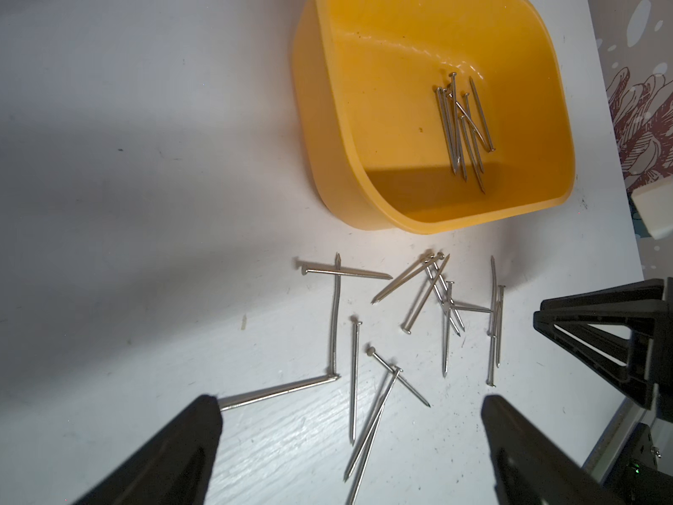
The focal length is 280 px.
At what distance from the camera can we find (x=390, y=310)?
0.212 meters

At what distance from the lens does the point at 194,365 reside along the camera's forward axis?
152 mm

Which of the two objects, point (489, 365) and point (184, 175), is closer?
point (184, 175)

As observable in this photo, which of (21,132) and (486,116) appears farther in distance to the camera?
(486,116)

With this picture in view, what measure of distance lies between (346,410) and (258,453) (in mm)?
57

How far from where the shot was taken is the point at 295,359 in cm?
17.6

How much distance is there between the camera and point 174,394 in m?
0.147

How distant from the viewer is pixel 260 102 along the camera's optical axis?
17.9 cm

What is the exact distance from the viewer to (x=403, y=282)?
21.7 cm

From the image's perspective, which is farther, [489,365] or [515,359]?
[515,359]

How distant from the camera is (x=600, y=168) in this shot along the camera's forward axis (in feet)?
1.417

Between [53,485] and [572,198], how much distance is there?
1.766ft

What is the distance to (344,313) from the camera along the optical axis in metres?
0.194

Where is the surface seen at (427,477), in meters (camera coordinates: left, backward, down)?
(-0.070, -0.215, 0.160)

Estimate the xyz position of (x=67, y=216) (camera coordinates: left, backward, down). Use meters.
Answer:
(0.120, -0.134, -0.015)

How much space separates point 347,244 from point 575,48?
53.1 centimetres

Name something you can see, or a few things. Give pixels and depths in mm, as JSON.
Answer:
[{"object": "flat white desktop", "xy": [129, 219], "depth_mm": 144}]

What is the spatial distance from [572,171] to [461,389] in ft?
0.664
